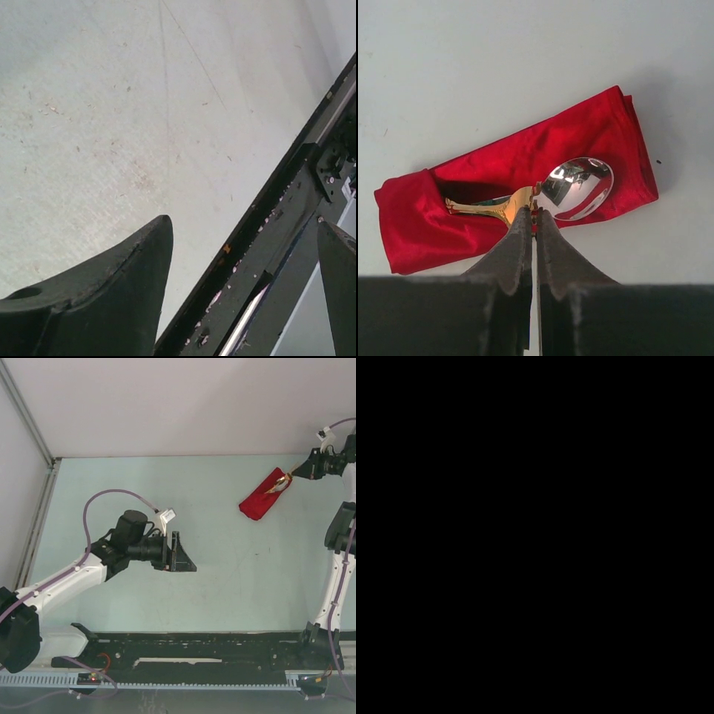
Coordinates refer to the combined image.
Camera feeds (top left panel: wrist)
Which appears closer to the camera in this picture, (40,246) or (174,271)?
(40,246)

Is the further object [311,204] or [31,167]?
[311,204]

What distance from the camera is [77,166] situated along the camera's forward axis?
0.267 m

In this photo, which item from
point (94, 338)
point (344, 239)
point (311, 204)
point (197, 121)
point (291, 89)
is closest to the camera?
point (94, 338)

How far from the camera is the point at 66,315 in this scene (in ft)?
0.219

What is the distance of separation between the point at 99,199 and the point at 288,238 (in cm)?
23.5

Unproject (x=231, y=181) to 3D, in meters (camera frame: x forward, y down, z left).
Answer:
(0.356, 0.003, -0.054)

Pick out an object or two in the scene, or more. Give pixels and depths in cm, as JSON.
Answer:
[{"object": "black rail", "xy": [286, 209], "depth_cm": 40.8}]

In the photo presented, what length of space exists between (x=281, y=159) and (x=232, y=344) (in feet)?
0.680

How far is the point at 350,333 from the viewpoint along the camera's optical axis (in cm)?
9.3

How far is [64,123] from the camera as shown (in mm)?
261

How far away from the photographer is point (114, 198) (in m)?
0.284

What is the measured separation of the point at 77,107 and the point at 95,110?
0.012m

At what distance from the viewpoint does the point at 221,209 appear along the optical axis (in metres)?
0.349

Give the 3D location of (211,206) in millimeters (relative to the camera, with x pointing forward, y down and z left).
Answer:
(341, 27, -33)

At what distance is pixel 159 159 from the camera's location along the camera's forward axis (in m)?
0.306

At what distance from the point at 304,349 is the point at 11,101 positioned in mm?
422

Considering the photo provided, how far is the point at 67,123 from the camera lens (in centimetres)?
26.3
